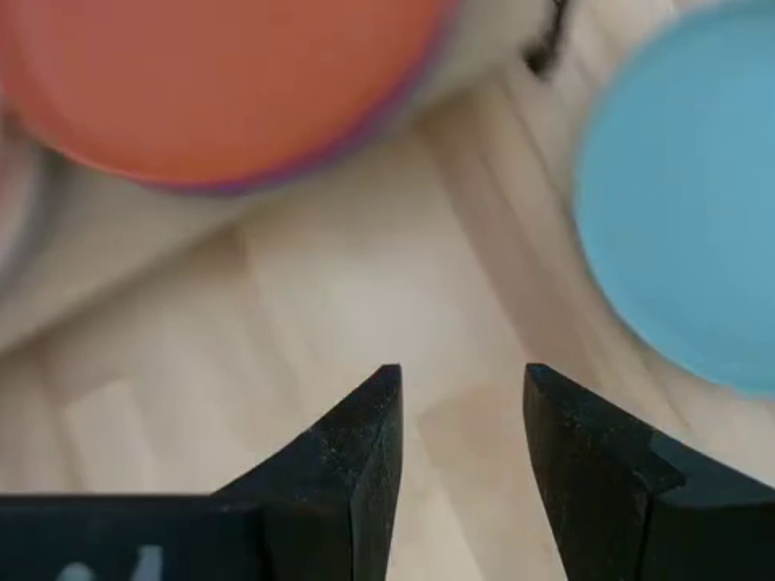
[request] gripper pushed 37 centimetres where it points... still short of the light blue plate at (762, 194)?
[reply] no
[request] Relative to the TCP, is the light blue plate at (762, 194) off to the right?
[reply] yes
